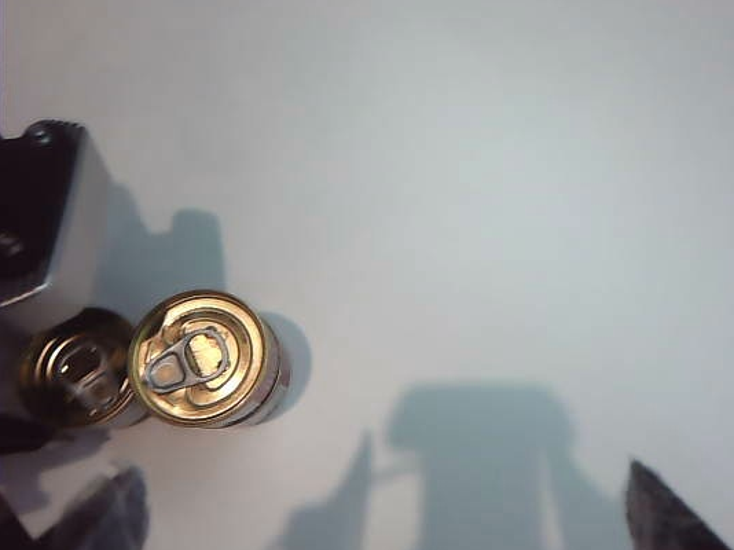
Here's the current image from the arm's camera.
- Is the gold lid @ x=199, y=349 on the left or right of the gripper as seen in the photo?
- Pretty sure it's left.
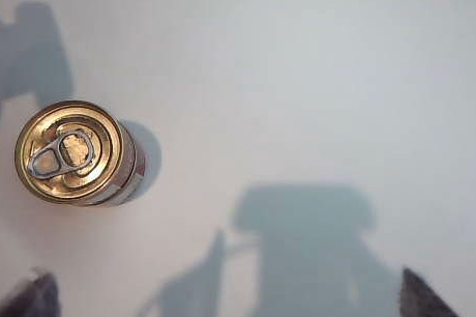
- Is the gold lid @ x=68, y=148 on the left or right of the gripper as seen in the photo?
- Pretty sure it's left.
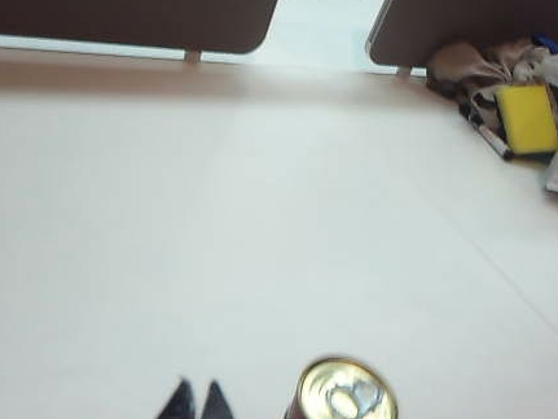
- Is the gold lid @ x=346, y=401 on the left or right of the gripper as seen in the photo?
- Pretty sure it's right.
